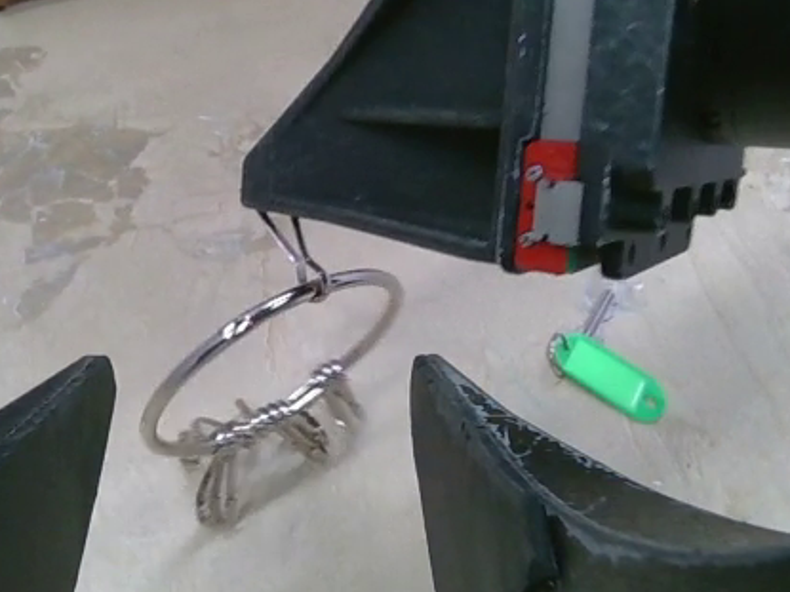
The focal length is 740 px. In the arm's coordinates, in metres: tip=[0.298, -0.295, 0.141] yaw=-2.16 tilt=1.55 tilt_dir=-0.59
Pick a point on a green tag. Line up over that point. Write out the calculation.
Green tag: pixel (585, 360)
Going straight down, the gripper lands at: (236, 573)
Error right in the picture ≈ 0.138 m
Error up in the picture ≈ 0.085 m
Picture right, in the arm's axes = (cos(yaw), sin(yaw)) = (cos(-2.16), sin(-2.16)) = (-0.556, -0.831)
Picture up, in the arm's axes = (-sin(yaw), cos(yaw)) = (0.831, -0.556)
Move = error right × picture right + error up × picture up = 0.138 × (-0.556, -0.831) + 0.085 × (0.831, -0.556) = (-0.006, -0.162) m
Target = tip + move = (0.298, -0.295) + (-0.006, -0.162) = (0.292, -0.457) m
Distance to move = √((-0.006)² + (-0.162)²) = 0.162 m
Lined up before the move (within 0.02 m)? 0.162 ≥ 0.02, so no
